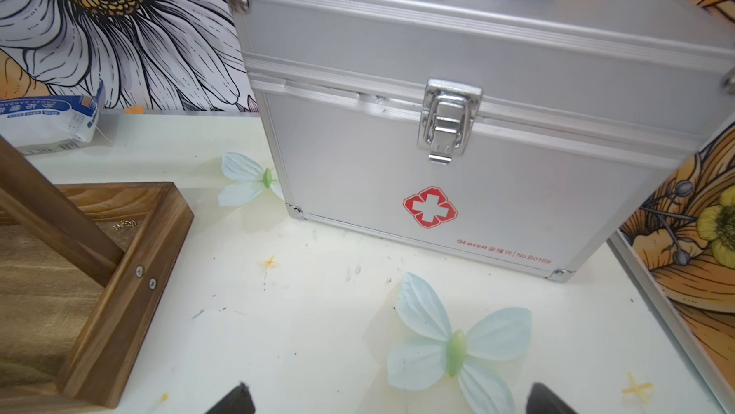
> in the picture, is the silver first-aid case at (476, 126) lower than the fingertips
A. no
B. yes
A.
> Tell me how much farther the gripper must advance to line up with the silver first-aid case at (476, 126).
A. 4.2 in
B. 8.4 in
A.
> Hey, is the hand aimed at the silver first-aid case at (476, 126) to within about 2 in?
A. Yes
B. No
B.
